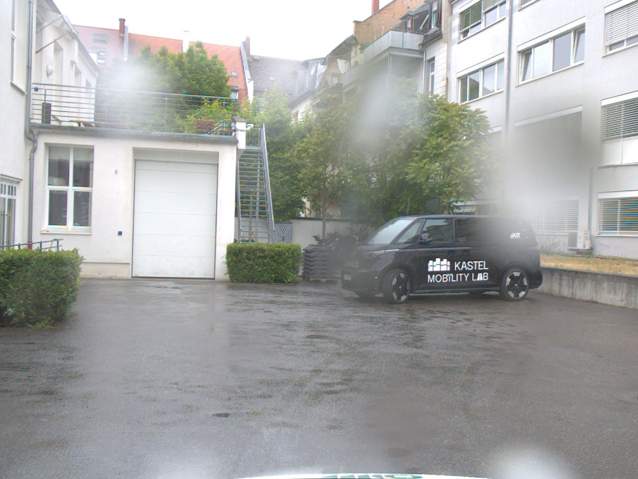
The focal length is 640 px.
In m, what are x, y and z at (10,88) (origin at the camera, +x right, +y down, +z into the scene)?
(-7.69, -3.59, 16.29)

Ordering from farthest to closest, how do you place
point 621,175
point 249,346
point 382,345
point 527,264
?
point 621,175
point 527,264
point 382,345
point 249,346

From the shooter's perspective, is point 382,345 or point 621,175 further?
point 621,175

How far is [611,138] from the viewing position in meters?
22.0

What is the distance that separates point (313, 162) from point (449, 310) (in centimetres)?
1661

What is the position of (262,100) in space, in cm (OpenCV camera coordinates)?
(-274, -643, 3140)

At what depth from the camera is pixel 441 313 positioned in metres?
11.8

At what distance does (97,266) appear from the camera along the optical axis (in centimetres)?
1859

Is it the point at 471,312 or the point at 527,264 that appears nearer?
the point at 471,312

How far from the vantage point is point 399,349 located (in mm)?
7931

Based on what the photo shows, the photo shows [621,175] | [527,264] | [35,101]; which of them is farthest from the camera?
[621,175]

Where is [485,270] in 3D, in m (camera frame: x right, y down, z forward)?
(3.74, 0.65, 14.36)

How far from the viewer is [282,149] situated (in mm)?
30923

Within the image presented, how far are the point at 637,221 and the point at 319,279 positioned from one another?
13.1 meters

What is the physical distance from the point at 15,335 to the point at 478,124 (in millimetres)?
21825

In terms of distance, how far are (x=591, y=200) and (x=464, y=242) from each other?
1071 cm

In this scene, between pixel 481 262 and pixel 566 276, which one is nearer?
pixel 481 262

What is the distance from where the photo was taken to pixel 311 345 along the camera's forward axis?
7937 millimetres

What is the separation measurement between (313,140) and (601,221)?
37.4ft

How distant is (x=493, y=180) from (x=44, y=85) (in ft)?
52.3

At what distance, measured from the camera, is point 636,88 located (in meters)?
20.7

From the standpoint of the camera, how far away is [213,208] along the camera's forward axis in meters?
19.8

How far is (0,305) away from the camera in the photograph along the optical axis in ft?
27.7
